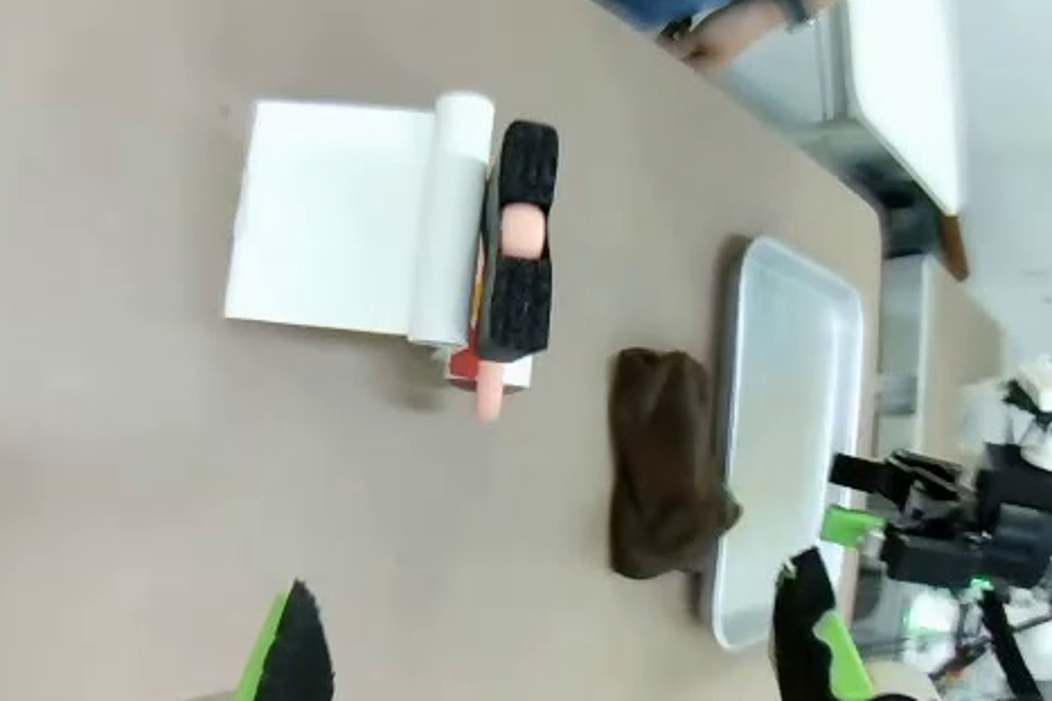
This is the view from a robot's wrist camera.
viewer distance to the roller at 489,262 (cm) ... 28.8
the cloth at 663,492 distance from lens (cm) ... 55.3
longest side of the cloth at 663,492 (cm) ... 15.5
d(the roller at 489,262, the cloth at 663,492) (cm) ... 32.4
